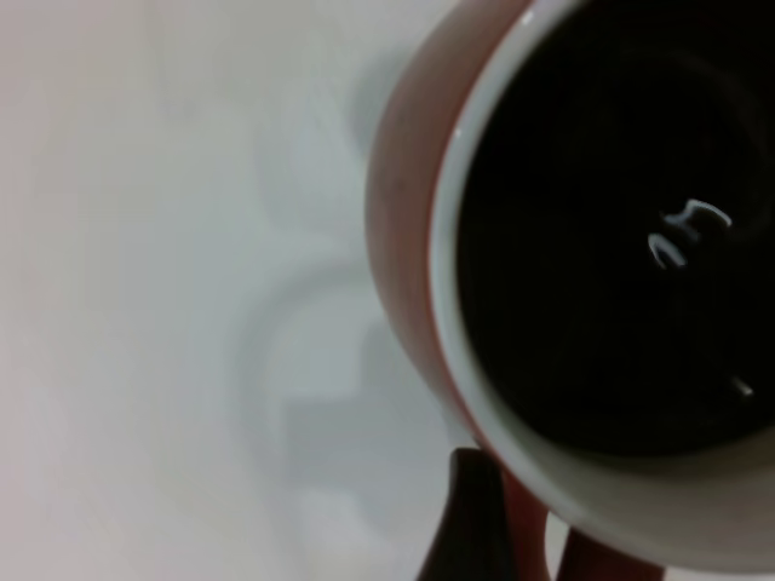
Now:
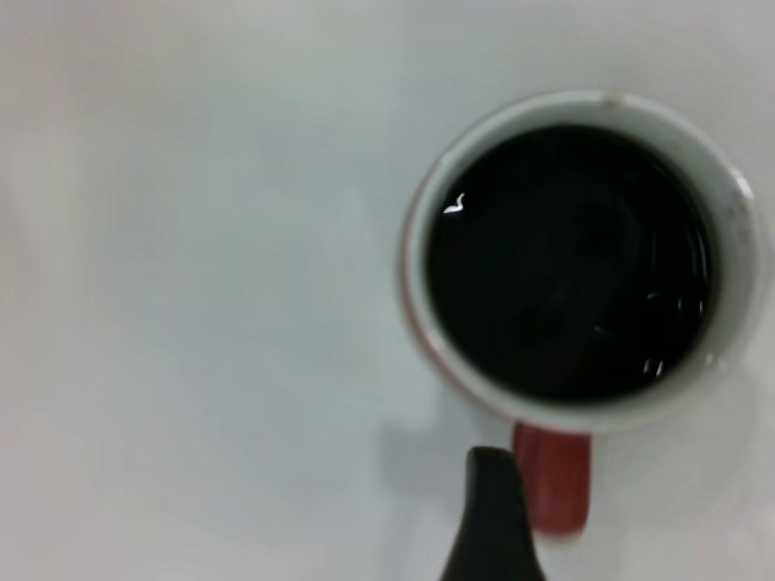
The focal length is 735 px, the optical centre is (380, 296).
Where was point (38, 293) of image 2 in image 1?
out of view
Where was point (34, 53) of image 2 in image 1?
out of view
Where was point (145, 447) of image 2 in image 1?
out of view
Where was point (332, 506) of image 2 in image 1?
out of view
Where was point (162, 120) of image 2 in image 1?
out of view
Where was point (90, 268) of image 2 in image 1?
out of view
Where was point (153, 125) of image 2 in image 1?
out of view
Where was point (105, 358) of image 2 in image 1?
out of view
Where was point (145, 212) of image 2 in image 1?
out of view
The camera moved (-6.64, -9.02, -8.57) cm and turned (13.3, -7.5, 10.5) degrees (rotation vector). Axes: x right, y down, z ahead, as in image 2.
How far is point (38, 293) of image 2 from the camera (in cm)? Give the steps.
Same point in image 1: out of view, so can't triangulate
Depth ≈ 28.7 cm
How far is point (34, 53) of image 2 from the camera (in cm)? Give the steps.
Same point in image 1: out of view, so can't triangulate
Depth ≈ 28.8 cm
